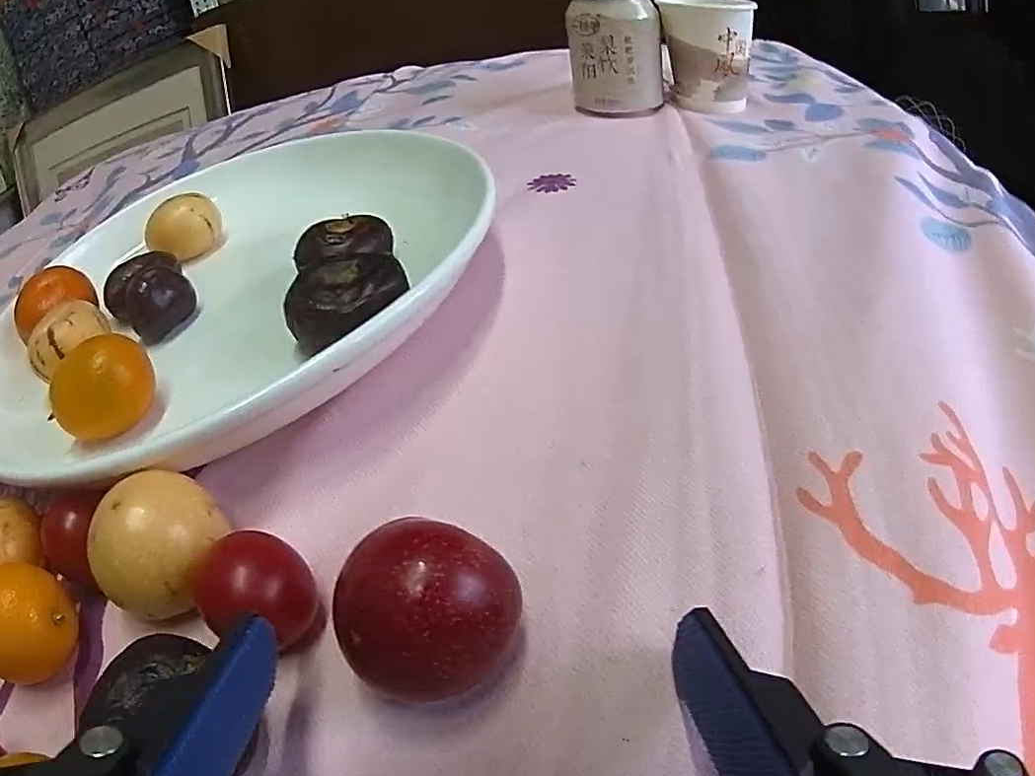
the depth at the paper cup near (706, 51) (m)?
Around 0.320 m
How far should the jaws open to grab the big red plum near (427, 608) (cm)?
Around 3.8 cm
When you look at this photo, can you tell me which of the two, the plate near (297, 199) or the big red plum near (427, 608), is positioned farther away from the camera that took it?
The plate
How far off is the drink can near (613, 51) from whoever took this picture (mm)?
Around 328 mm
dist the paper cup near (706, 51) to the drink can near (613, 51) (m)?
Around 0.065 m
